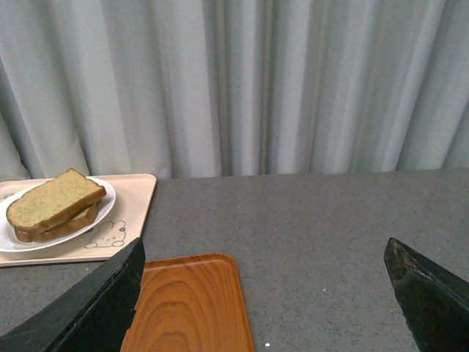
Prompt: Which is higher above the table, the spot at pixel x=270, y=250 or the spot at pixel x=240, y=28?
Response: the spot at pixel x=240, y=28

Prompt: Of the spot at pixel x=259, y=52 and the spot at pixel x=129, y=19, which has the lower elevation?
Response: the spot at pixel x=259, y=52

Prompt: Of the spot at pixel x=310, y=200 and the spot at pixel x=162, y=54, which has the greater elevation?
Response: the spot at pixel x=162, y=54

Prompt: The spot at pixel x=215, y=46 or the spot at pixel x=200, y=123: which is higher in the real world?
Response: the spot at pixel x=215, y=46

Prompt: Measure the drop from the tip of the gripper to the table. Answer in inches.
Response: ~11.1 inches

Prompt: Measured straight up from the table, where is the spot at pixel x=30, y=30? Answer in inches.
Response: ~13.1 inches

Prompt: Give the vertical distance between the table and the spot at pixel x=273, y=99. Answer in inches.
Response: ~7.0 inches

